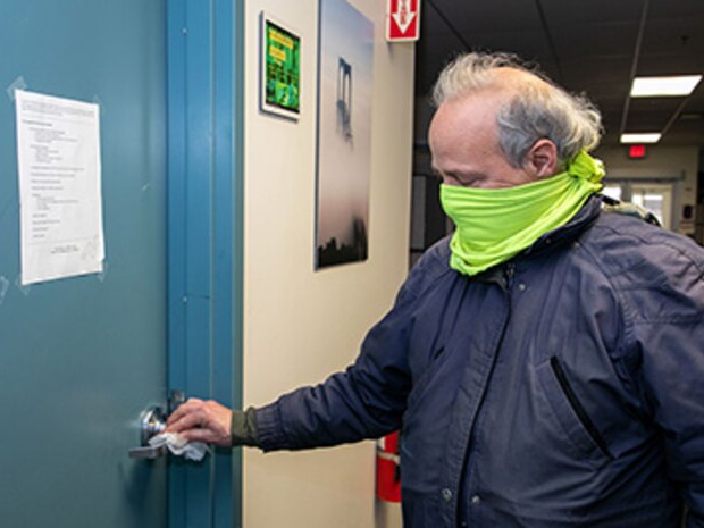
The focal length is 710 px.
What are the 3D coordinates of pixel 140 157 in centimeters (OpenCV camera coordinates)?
(-38, -19, 125)

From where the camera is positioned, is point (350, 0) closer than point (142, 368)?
No

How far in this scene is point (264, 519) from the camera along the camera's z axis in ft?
5.17

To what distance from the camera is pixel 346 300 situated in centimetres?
208

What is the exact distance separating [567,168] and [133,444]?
92 centimetres

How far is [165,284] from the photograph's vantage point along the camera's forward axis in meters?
1.35

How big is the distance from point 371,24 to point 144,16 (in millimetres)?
1066

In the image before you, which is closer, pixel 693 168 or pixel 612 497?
pixel 612 497

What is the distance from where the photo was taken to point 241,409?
1.40 metres

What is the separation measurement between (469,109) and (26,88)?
69 centimetres

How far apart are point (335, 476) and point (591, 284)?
4.02 feet

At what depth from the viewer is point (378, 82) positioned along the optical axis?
2300mm

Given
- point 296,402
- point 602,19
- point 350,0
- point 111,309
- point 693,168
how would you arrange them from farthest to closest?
point 693,168, point 602,19, point 350,0, point 296,402, point 111,309

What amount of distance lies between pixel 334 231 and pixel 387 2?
0.89 m

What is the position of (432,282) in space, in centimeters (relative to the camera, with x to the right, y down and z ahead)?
(15, 3, 134)

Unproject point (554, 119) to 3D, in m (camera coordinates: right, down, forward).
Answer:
(0.34, -0.24, 1.18)

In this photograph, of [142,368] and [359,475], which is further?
[359,475]

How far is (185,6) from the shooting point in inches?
51.6

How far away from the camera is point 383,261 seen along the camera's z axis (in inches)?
96.0

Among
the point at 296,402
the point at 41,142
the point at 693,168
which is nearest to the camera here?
the point at 41,142

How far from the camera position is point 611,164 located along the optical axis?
11710 mm

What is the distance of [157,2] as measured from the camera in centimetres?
128

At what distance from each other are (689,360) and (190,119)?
3.10ft
